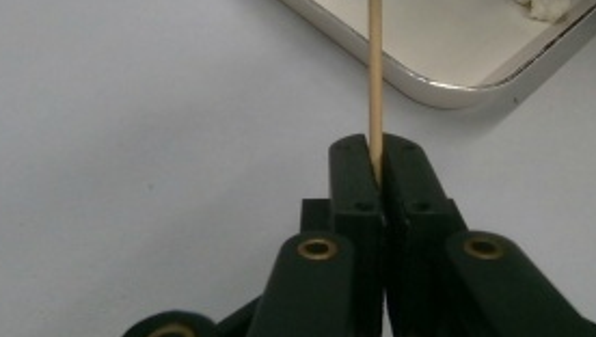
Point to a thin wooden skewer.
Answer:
(374,59)

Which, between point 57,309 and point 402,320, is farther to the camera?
point 57,309

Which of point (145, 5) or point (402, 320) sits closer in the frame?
point (402, 320)

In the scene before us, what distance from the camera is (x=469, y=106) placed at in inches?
7.13

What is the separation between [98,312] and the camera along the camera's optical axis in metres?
0.13

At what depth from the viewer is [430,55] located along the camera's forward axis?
0.20 m

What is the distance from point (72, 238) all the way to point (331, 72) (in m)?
0.11

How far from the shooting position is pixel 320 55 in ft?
0.64

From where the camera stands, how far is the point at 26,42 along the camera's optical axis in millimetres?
191

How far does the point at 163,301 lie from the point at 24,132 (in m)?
0.08

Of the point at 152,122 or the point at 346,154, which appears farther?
the point at 152,122

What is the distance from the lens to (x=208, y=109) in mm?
176

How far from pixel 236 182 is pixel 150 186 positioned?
0.092ft

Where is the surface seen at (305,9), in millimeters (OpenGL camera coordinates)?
(3, 67, -194)

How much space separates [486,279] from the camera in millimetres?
61

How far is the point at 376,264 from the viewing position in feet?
0.25

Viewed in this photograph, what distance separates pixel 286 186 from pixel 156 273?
0.05 m

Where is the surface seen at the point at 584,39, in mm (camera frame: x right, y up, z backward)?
(133, 60, -207)
